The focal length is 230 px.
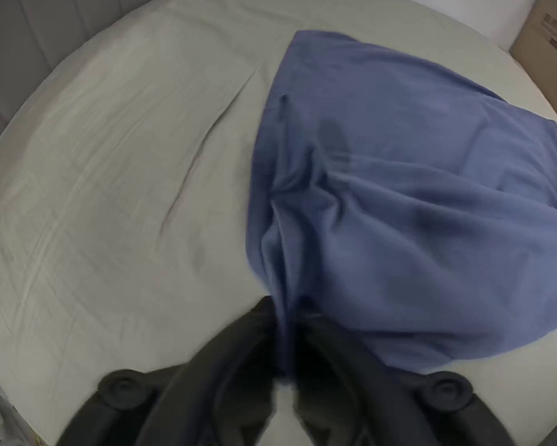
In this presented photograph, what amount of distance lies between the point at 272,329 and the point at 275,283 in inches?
1.21

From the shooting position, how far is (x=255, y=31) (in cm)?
22.5

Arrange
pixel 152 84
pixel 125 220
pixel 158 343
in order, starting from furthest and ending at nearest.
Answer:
1. pixel 152 84
2. pixel 125 220
3. pixel 158 343

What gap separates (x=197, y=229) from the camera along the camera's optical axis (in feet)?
0.429

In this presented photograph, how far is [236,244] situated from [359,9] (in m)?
0.498

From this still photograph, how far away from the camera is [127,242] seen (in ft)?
0.417

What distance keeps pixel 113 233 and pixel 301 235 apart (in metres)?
0.126

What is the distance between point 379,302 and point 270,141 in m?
0.127

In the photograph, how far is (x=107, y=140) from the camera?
0.159 meters

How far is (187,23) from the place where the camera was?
252mm

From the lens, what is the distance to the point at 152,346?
0.106 meters

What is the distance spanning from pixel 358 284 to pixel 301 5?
45.9 centimetres

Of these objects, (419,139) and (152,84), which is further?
(152,84)

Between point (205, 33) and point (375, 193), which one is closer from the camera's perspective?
point (375, 193)

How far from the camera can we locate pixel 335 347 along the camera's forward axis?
0.069 m

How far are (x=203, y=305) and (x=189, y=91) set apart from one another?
0.603ft

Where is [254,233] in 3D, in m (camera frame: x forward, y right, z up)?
(0.130, -0.014, -0.006)

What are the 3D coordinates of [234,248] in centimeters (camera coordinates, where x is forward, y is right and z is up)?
(12.7, -2.5, -1.5)

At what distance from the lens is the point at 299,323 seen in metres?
0.087

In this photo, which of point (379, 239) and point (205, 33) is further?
point (205, 33)

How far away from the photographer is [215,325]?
112mm

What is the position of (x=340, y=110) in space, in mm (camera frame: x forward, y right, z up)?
(166, 51, 92)

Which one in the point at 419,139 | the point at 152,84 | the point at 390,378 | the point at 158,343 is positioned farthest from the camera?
the point at 152,84
